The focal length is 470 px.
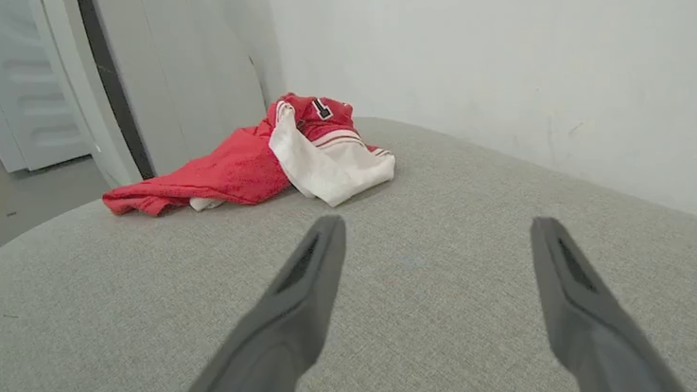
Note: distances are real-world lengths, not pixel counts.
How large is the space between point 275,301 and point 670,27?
56.5 centimetres

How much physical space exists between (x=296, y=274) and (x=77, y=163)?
6.275 ft

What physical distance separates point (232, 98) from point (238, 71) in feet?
0.221

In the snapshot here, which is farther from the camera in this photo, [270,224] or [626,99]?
[626,99]

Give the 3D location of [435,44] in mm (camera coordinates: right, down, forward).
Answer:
(144, -252, 765)

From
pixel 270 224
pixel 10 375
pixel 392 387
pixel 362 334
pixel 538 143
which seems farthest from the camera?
pixel 538 143

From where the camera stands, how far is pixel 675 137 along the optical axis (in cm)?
49.3

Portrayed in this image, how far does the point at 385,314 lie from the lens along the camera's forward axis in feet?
0.966

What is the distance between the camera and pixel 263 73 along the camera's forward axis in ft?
4.268

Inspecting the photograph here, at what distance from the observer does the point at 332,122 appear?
509mm

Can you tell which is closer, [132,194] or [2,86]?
[132,194]

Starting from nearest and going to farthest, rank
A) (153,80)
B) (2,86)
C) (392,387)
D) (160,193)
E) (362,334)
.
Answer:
(392,387), (362,334), (160,193), (153,80), (2,86)

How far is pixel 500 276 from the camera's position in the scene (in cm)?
30.9

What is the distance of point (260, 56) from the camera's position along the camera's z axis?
1.273m

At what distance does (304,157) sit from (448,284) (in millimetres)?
195

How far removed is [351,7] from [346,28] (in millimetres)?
48

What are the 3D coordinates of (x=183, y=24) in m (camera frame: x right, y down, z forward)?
(-0.334, -0.358, 1.064)

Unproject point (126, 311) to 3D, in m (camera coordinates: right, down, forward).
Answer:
(-0.154, 0.082, 0.363)

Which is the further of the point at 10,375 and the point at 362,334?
the point at 10,375

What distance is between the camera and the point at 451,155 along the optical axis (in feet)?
1.719

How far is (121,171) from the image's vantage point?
1.155 metres

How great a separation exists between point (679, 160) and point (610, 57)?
15.3 centimetres

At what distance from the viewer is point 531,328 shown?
0.261 metres
